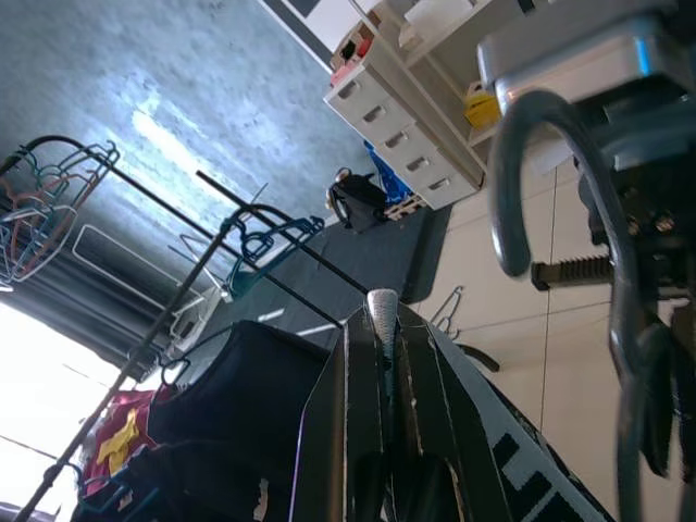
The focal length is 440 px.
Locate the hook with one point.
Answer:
(507, 194)

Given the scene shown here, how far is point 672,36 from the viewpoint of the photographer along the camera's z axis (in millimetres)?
131

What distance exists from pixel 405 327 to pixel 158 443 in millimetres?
877

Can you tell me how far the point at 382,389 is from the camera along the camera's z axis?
0.240 ft

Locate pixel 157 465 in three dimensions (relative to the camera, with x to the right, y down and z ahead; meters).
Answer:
(-0.340, 0.366, 0.766)

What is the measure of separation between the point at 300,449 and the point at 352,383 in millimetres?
14

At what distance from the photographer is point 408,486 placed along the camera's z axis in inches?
2.52

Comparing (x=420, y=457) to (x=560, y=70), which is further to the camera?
(x=560, y=70)

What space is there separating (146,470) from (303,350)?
344 millimetres

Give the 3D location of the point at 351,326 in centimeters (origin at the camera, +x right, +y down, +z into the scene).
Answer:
(0.0, 1.5, 9.3)

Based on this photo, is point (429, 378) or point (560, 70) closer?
point (429, 378)

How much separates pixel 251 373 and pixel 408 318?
799mm

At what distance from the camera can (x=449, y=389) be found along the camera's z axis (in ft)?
0.24

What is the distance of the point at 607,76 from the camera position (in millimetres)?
131

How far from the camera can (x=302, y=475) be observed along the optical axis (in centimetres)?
6.2

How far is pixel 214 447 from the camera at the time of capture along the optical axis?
79.5cm

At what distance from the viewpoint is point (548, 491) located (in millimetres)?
81

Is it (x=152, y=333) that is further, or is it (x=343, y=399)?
(x=152, y=333)
